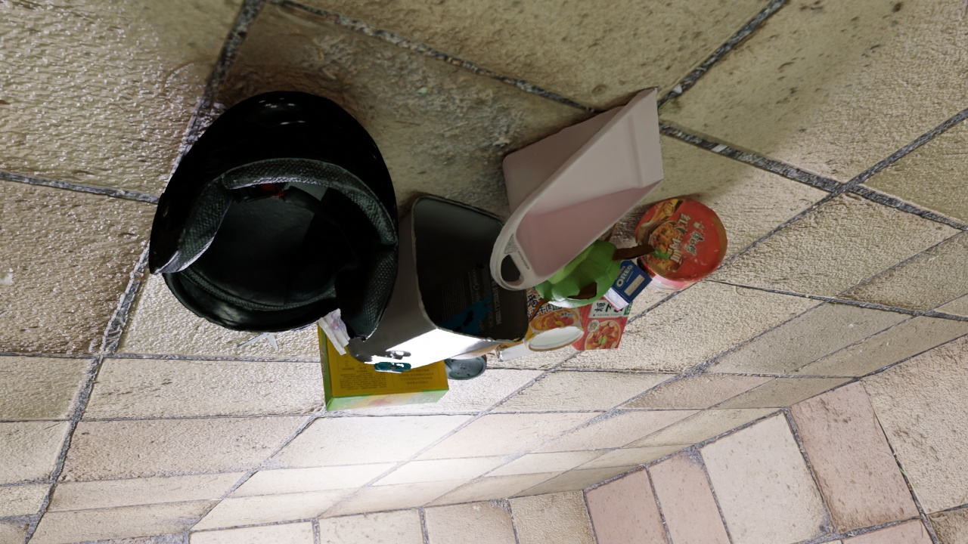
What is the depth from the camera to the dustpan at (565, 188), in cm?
91.9
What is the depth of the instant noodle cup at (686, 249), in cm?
110.9
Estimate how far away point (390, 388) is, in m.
1.19
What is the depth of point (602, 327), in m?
1.32
